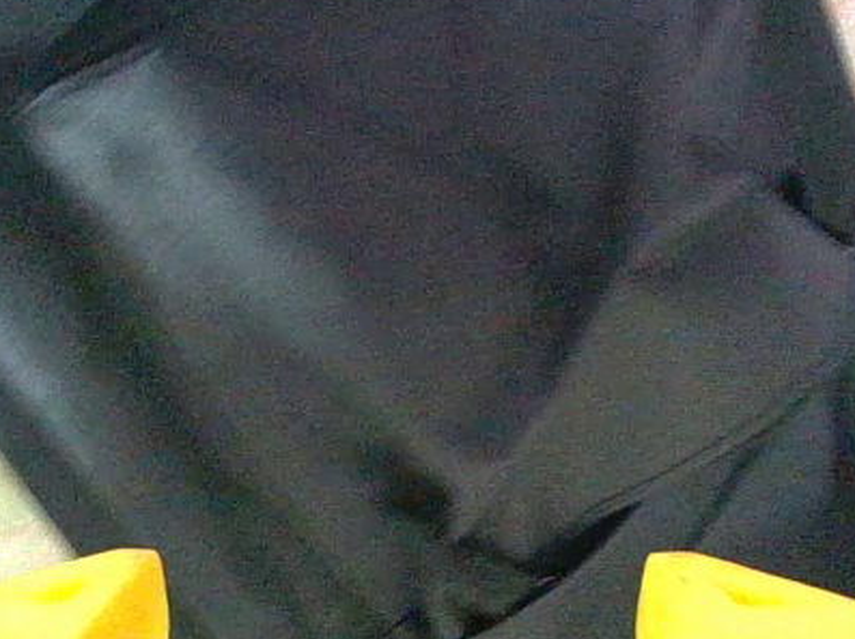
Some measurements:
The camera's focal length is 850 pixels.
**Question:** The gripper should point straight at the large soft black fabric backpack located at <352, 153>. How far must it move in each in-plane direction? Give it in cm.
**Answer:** 1 left, then 1 up

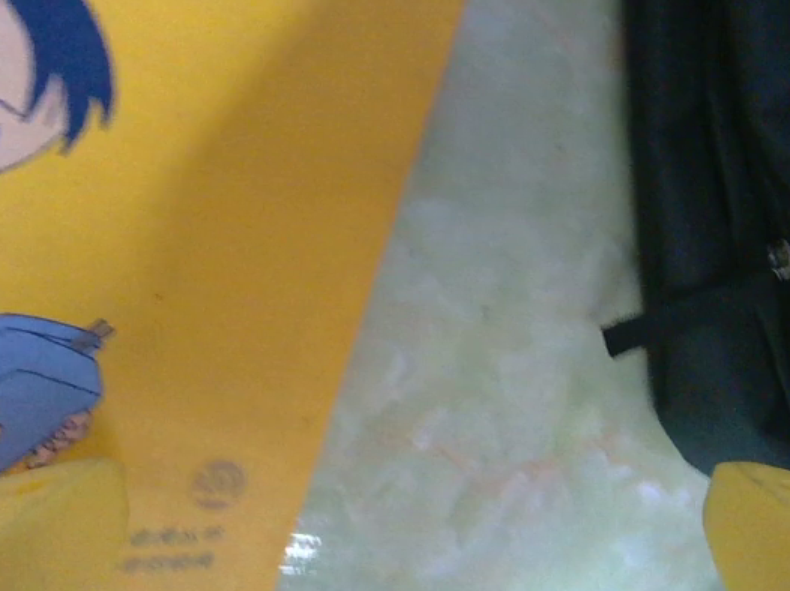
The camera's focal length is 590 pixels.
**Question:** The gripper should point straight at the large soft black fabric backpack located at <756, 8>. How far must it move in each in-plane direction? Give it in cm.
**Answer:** 8 right, then 6 up

